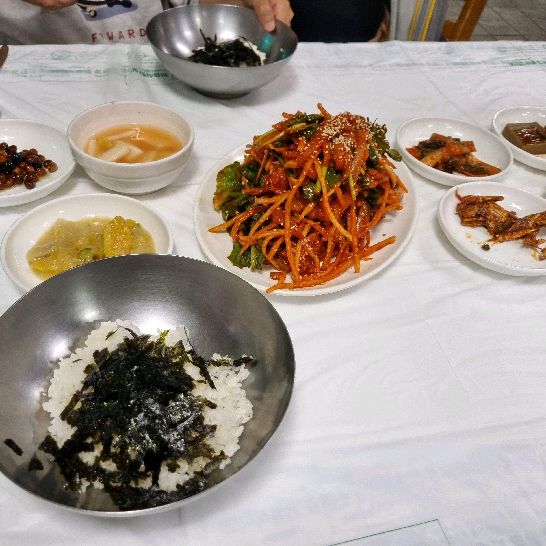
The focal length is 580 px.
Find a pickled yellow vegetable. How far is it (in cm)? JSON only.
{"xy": [87, 243], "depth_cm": 55.0}
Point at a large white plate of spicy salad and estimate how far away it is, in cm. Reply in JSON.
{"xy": [299, 197], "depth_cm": 57.9}
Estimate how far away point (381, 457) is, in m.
0.464
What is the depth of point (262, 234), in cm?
56.1
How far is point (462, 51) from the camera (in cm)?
94.3
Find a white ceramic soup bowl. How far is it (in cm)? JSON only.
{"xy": [131, 171], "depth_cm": 57.7}
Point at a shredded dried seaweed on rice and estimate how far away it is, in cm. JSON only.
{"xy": [140, 422], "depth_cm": 43.7}
